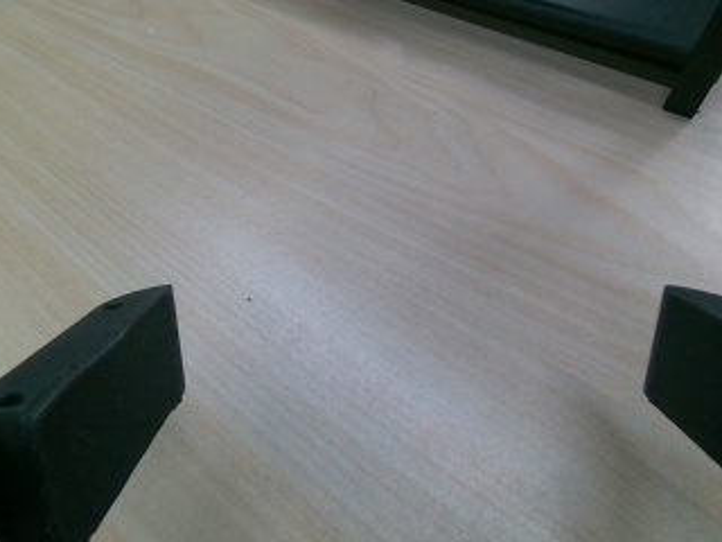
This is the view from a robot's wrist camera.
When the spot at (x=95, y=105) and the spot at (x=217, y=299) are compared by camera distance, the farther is the spot at (x=95, y=105).
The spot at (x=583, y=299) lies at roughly 4.6 inches from the camera.
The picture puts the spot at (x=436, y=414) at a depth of 4.1 inches.
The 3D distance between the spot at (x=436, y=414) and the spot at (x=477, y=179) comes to 2.8 inches.
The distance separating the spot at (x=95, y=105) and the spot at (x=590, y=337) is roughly 6.9 inches.
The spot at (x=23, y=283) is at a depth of 5.1 inches.
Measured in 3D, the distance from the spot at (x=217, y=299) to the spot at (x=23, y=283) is 2.1 inches.
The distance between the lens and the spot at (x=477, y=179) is 5.6 inches.
